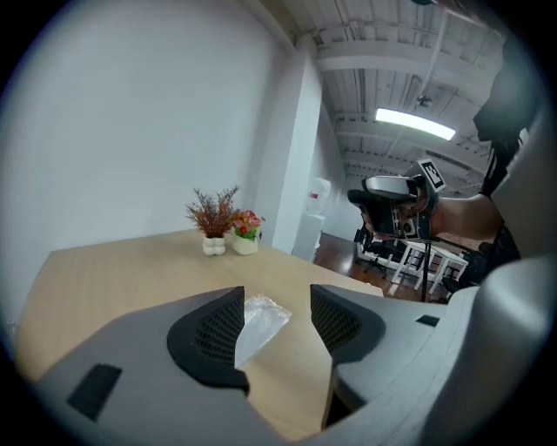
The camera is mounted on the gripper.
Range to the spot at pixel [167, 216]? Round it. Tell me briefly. Relative to the camera, the spot at pixel [167, 216] sits at a depth of 0.59 meters.
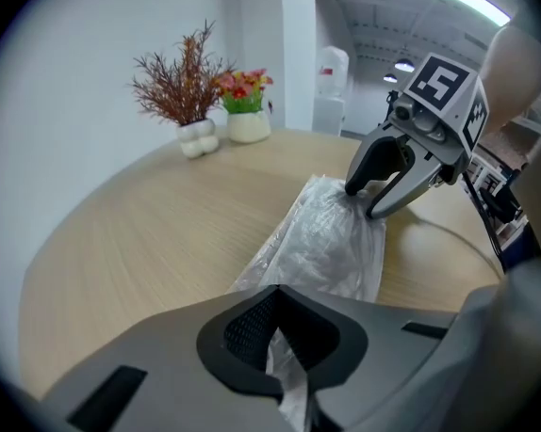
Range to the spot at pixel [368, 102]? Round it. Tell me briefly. Relative to the camera, the spot at pixel [368, 102] sits at a depth of 2.66 meters.
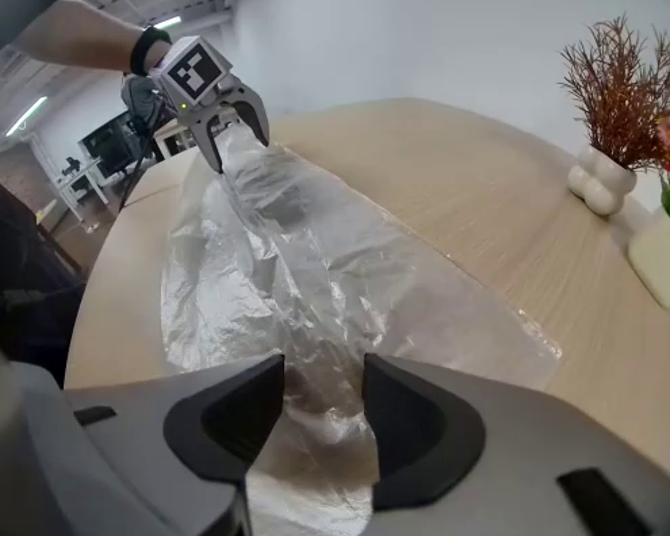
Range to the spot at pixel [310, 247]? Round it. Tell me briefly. Relative to the camera, the spot at pixel [310, 247] sits at a depth of 0.16 meters.
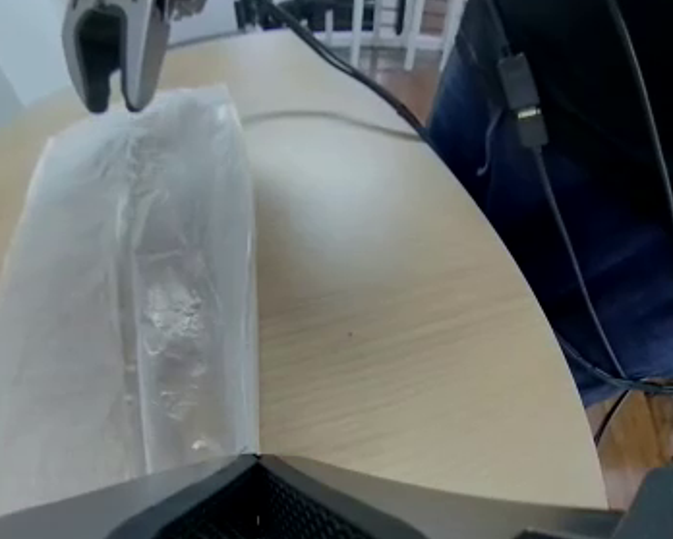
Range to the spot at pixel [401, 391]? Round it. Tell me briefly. Relative to the camera, the spot at pixel [401, 391] sits at a depth of 0.12 meters.
